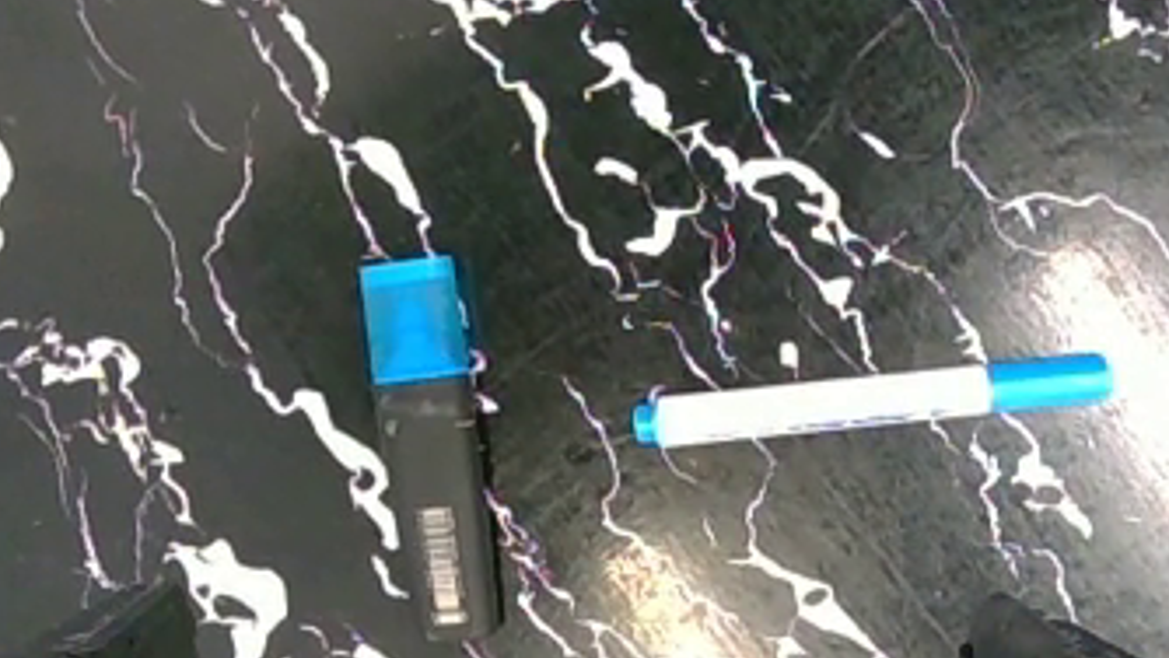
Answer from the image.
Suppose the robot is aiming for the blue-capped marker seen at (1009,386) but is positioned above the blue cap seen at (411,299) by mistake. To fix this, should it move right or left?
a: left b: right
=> b
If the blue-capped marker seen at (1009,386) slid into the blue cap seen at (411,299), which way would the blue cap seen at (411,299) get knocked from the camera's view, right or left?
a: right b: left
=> b
